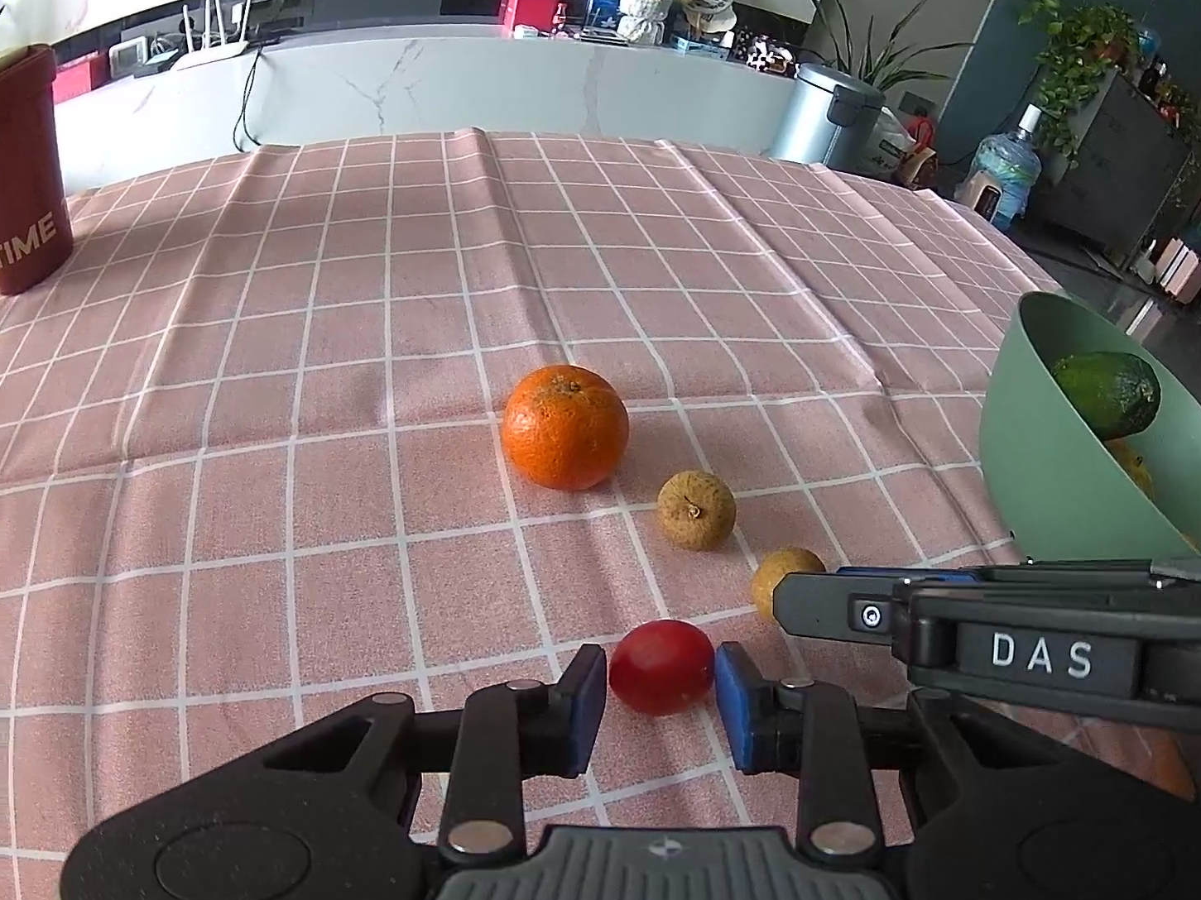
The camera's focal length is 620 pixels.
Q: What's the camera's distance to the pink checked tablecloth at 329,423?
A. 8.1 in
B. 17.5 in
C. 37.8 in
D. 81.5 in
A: A.
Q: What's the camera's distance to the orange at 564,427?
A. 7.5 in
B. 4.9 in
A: A.
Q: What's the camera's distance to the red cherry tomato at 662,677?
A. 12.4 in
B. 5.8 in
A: B.
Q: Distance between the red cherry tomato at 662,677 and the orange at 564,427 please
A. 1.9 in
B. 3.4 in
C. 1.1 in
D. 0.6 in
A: B.
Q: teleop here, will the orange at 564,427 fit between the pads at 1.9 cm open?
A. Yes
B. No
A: B.
